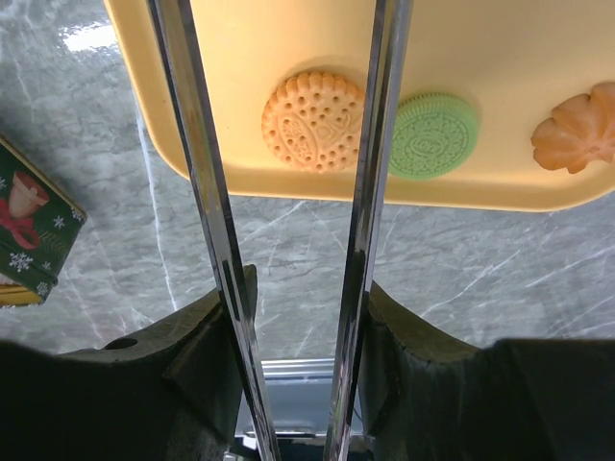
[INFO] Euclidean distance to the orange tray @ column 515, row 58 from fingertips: 117 mm
